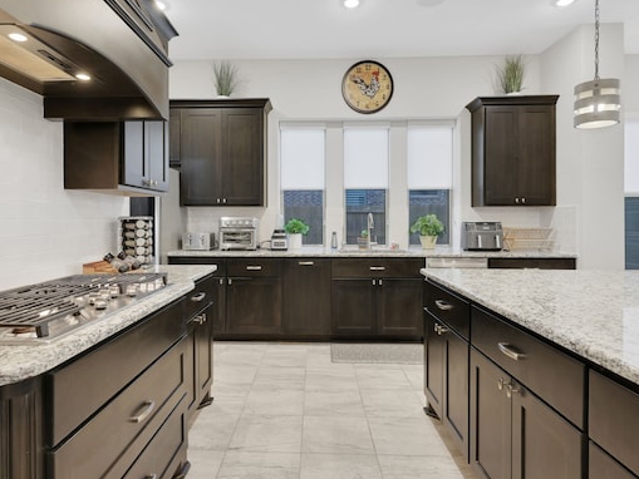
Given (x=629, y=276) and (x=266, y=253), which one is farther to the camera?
(x=266, y=253)

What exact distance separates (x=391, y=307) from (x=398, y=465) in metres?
2.21

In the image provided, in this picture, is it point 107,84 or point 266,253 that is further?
point 266,253

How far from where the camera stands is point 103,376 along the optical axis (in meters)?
1.18

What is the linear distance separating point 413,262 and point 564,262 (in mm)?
1468

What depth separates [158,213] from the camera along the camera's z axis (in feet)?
12.7

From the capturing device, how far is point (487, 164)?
4.54 m

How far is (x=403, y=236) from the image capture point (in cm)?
505

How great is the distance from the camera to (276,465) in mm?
2116

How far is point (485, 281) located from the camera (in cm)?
214

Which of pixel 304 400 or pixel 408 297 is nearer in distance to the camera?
pixel 304 400

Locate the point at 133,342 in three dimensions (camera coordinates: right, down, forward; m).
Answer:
(-0.64, 0.36, 1.40)

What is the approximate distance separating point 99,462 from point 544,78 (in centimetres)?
539

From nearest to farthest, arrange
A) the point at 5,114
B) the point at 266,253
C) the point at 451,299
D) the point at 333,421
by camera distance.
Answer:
1. the point at 5,114
2. the point at 451,299
3. the point at 333,421
4. the point at 266,253

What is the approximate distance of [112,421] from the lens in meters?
1.23

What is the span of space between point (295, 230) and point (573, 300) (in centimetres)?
319

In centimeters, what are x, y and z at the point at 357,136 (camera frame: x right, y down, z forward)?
(46, -127, 502)

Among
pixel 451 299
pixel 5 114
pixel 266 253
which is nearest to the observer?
pixel 5 114

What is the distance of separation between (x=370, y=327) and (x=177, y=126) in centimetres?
304

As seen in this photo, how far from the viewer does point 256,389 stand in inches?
121

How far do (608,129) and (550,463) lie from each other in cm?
397

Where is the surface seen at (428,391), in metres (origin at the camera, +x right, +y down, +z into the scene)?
(0.68, 0.96, 2.63)

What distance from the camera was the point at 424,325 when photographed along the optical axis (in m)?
2.74
